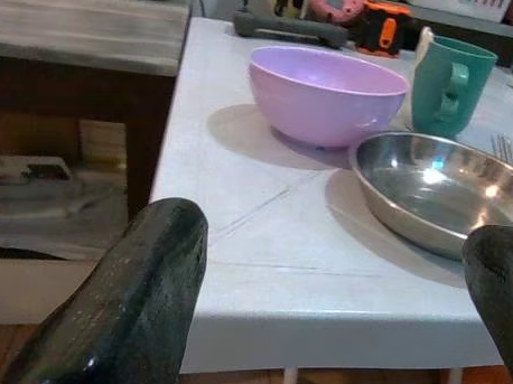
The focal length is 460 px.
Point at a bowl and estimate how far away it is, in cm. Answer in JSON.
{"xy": [323, 97], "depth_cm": 34.1}
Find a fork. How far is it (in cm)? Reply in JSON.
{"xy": [500, 142], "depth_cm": 44.6}
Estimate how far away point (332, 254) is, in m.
0.28
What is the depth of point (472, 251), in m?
0.10
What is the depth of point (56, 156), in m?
1.02
